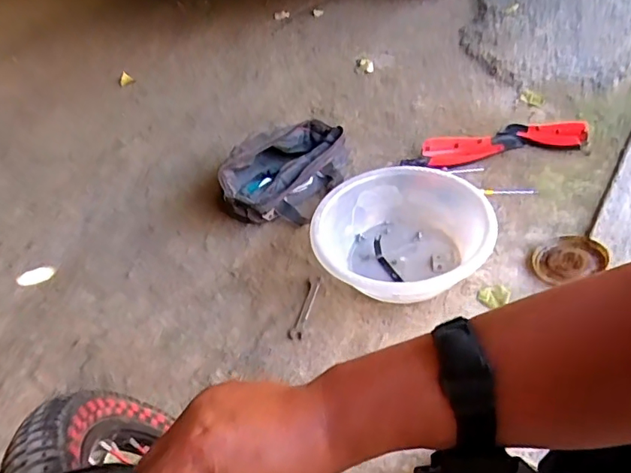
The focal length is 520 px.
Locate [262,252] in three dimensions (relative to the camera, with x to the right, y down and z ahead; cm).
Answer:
(-11.4, 3.5, 112.7)

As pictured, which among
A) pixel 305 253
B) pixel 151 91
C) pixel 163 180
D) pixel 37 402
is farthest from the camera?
pixel 151 91

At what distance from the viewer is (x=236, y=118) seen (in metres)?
1.540

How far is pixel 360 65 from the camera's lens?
169.4 cm

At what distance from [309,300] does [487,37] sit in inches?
43.49

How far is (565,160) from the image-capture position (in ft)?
3.845

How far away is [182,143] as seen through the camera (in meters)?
1.500

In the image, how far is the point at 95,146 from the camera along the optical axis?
1.505 meters

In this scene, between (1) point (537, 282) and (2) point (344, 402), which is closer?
(2) point (344, 402)

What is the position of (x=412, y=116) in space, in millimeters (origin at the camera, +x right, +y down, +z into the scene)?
(272, -335, 1450)

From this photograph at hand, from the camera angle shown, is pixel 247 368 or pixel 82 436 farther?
pixel 247 368

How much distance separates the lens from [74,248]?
1240mm

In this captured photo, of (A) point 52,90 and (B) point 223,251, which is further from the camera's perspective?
(A) point 52,90

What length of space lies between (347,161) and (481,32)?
76.1cm

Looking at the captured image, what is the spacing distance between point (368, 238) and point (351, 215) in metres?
0.062

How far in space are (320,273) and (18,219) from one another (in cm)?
79.7

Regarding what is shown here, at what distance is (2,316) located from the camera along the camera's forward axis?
1088mm

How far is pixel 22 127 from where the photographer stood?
5.281 ft

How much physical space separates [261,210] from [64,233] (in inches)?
19.52

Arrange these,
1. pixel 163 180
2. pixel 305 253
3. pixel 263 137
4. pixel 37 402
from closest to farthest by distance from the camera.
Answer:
pixel 37 402, pixel 305 253, pixel 263 137, pixel 163 180

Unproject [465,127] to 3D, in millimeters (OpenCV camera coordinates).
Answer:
(398, -290, 1379)

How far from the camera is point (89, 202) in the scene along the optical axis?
134.5cm

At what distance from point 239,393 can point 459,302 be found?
2.333ft
